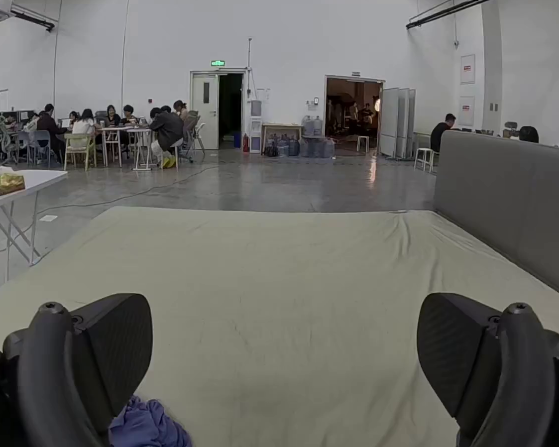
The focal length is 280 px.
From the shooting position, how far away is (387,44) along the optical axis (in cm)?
601.5

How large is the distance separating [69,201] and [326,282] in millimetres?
3313

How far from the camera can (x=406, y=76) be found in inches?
250.72

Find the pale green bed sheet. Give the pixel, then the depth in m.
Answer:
(294, 273), 1.015 m

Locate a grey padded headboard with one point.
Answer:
(554, 211)

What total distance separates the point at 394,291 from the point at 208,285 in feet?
2.01

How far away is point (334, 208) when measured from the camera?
3.19 m

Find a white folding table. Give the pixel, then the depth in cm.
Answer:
[38,180], 105.5 cm

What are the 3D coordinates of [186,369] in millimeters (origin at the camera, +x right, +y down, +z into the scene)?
(-209, 348, 594)

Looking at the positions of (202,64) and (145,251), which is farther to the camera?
(202,64)

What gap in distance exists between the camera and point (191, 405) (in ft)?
1.65

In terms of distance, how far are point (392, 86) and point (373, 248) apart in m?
6.93

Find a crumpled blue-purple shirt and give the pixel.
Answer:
(147, 435)

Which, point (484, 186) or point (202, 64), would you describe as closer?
point (484, 186)

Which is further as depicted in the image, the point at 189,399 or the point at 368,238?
the point at 368,238

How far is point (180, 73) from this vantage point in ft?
19.77

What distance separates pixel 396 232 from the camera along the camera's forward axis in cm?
133.8

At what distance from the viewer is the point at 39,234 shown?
196.9 centimetres

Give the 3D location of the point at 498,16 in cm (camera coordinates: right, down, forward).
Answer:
(608.3, -519.7, 464.0)

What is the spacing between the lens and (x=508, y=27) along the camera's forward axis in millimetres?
4476

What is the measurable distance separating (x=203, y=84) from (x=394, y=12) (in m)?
5.50
